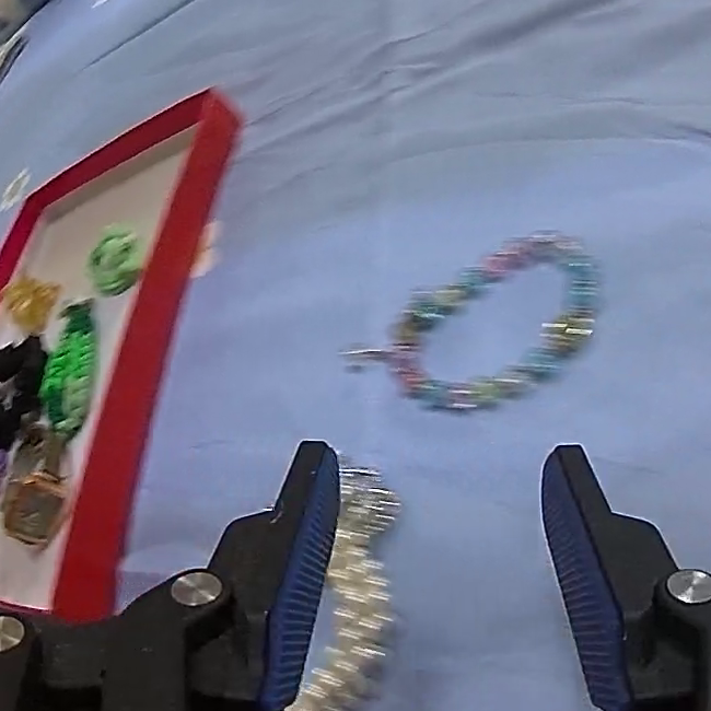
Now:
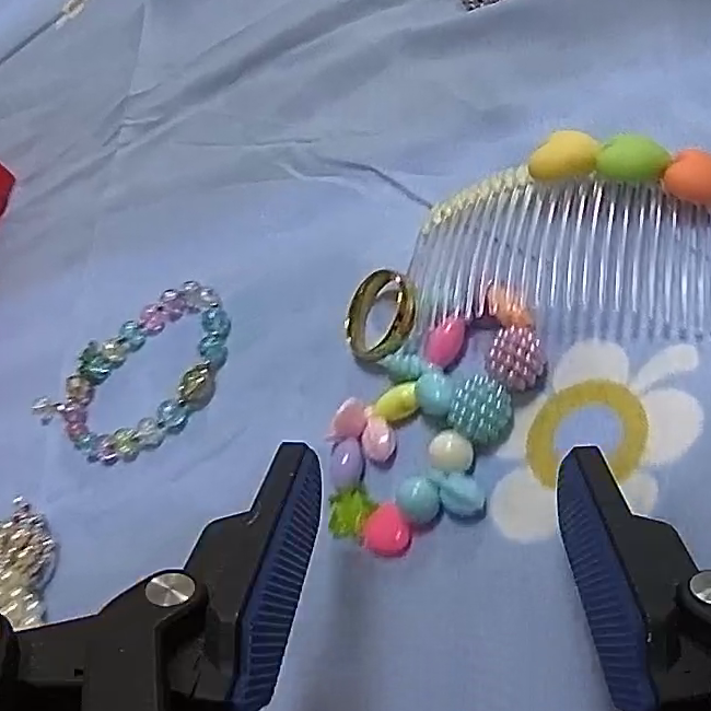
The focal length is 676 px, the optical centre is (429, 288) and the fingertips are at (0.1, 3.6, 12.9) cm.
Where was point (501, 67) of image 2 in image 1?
out of view
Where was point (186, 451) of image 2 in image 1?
[565, 400]
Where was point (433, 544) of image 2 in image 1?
out of view
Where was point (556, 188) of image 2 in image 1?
out of view
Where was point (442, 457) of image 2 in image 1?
out of view
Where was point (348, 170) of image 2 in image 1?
[693, 135]
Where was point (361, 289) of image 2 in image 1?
out of view
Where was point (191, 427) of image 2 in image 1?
[569, 376]
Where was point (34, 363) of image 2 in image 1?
[326, 308]
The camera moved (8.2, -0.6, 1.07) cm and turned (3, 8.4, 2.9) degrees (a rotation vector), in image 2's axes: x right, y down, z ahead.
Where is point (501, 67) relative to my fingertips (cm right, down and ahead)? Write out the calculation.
Same point in image 1: out of view, so can't triangulate
Estimated depth ~ 21.3 cm
Right of the camera ~ 2.4 cm
Down from the camera ~ -7.3 cm
From the fingertips = (right, down, depth) - fingertips = (2.4, -7.3, 21.3) - (0.1, 3.6, 12.9) = (2.3, -10.9, 8.4) cm
Between the fingers? no
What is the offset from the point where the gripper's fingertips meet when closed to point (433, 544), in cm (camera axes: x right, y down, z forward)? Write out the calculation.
Same point in image 1: out of view, so can't triangulate
Estimated depth ~ 13.4 cm
Right of the camera ~ 0.1 cm
Down from the camera ~ 5.3 cm
From the fingertips = (right, down, depth) - fingertips = (0.1, 5.3, 13.4) - (0.1, 3.6, 12.9) = (0.0, 1.7, 0.5) cm
Between the fingers? maybe
